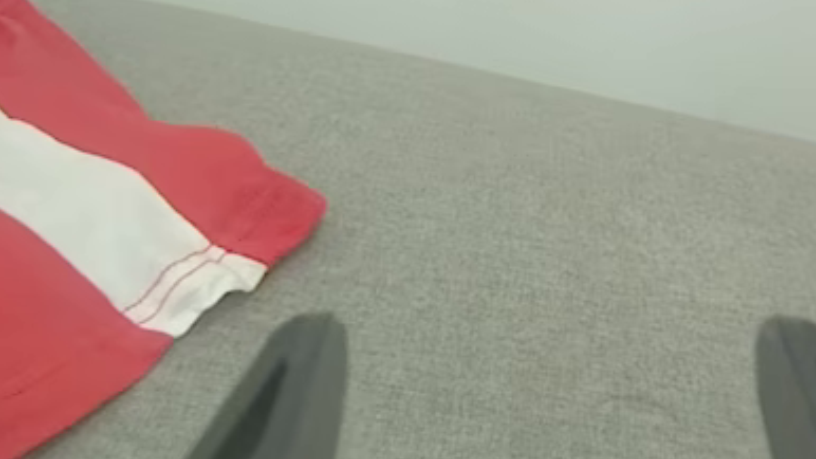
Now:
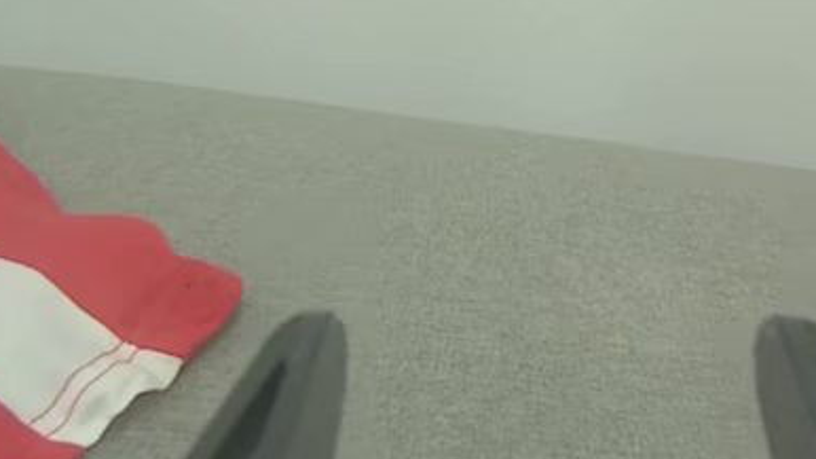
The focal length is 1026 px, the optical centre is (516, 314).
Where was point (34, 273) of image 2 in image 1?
[132, 173]
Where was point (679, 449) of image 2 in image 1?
[736, 391]
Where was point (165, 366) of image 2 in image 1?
[251, 271]
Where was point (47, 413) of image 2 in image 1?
[140, 302]
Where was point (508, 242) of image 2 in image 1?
[576, 189]
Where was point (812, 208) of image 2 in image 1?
out of view
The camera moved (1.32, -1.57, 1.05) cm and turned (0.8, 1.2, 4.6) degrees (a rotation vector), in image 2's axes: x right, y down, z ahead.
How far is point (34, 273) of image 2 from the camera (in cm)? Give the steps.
Match in image 1: (132, 173)
Lens distortion: small
Without the rotation = (132, 173) rotated by (-0.8, -1.2, -4.6) degrees = (98, 219)
Shift in x = 98 - 34 = 64 px
Pixels from centre = 98 - 516 = -418 px
Depth = (focal length * move right - pixels from centre * move ahead) / shift = (1026 * 1.32 - (-418) * 1.05) / 64 = (1354.32 - (-438.9)) / 64 = 1793.22 / 64 = 28.0 cm
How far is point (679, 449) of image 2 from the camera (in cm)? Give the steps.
Match in image 1: (736, 391)
Lens distortion: small
Without the rotation = (736, 391) rotated by (-0.8, -1.2, -4.6) degrees = (720, 388)
Shift in y = 388 - 449 = -61 px
Pixels from centre = 388 - 314 = 74 px
Depth = (focal length * move down - pixels from centre * move ahead) / shift = (1026 * (-1.57) - 74 * 1.05) / (-61) = (-1610.82 - 77.7) / (-61) = -1688.52 / (-61) = 27.7 cm
